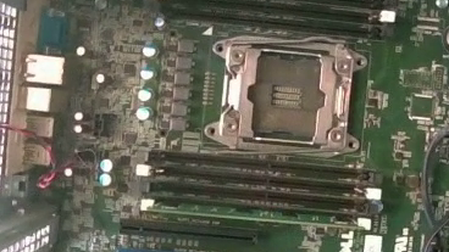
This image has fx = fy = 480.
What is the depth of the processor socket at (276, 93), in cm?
32.1
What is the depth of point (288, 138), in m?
0.324
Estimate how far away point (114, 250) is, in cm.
32.3
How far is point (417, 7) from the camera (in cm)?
33.0
